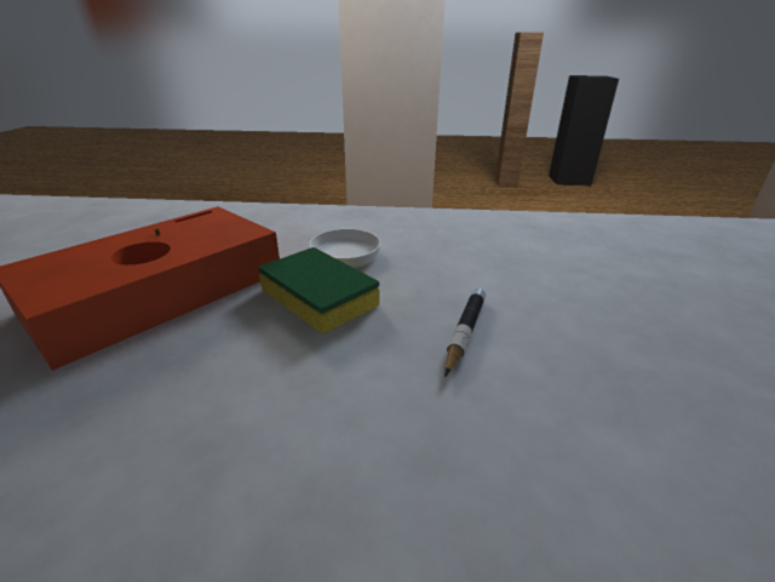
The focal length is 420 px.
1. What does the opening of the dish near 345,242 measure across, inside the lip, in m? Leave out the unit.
0.079
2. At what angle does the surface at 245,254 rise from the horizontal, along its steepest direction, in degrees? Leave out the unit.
90
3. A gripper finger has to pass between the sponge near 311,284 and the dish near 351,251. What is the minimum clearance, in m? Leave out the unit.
0.006
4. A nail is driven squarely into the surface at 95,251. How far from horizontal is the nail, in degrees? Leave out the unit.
90
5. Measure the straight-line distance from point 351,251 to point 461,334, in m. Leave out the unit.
0.201
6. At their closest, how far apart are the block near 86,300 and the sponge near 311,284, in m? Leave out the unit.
0.016
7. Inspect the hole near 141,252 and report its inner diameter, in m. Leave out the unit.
0.049
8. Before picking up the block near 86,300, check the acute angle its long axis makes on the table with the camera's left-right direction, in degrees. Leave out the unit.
49
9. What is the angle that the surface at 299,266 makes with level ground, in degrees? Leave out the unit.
0
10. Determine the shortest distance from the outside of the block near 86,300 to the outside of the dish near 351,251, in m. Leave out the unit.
0.038
